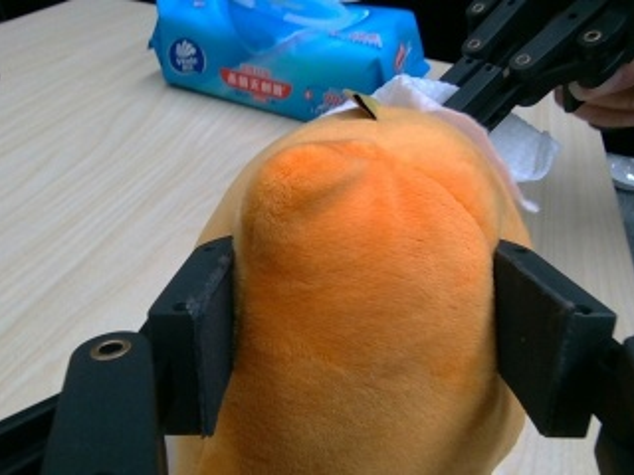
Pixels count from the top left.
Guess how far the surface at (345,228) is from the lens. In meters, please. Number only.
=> 0.079
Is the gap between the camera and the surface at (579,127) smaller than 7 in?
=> No
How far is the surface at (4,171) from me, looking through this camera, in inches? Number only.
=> 10.8
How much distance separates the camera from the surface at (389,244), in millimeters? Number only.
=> 79
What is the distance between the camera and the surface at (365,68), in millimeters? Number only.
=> 296
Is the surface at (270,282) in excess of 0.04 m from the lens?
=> Yes
